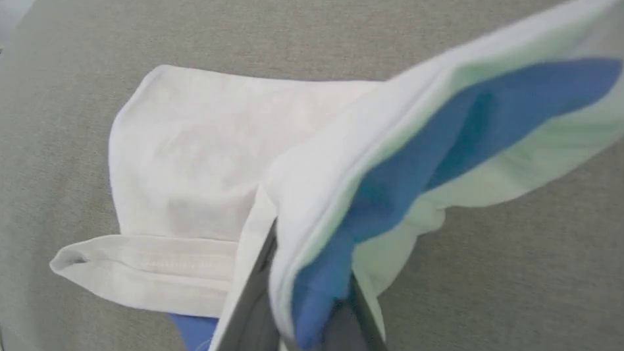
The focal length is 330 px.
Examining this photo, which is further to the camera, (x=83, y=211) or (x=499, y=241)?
(x=83, y=211)

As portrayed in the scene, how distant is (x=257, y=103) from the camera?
21.8 cm

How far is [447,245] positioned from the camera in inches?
6.89

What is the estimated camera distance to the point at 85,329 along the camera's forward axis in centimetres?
24.4

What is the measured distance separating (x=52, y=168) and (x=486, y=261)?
374mm

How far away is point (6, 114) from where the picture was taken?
37.5cm

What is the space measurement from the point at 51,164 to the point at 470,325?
37.8 centimetres

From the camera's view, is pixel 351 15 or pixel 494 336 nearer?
pixel 494 336

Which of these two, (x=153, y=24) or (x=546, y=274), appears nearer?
(x=546, y=274)

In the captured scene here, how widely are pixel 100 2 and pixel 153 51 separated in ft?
0.615

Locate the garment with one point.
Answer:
(180,161)

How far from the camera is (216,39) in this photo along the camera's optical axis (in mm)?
291

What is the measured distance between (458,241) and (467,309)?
0.034 meters

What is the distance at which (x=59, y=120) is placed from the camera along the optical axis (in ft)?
1.083

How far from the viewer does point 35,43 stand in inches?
17.03

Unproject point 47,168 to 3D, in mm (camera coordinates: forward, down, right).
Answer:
(309, -7, -262)

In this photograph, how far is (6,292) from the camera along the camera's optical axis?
0.281 meters

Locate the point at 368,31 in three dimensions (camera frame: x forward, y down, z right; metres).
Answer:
(0.242, -0.106, 0.041)
